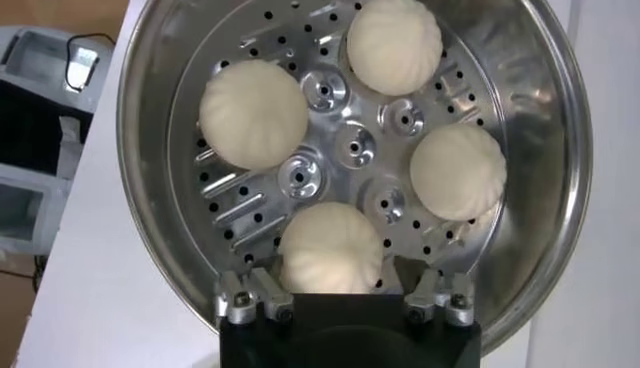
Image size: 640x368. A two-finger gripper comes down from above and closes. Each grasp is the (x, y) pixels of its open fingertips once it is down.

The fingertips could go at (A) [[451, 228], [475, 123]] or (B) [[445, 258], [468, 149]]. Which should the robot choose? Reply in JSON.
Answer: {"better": "A", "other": "finger_hits_object"}

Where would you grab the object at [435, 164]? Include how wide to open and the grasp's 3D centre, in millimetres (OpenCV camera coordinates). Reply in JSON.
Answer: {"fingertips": [[450, 228], [466, 119]], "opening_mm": 89, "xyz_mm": [108, -10, 260]}

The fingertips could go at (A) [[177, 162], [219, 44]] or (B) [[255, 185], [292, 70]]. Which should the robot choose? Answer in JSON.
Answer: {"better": "B", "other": "slips"}

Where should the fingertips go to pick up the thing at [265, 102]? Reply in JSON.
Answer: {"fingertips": [[194, 102], [314, 127]]}

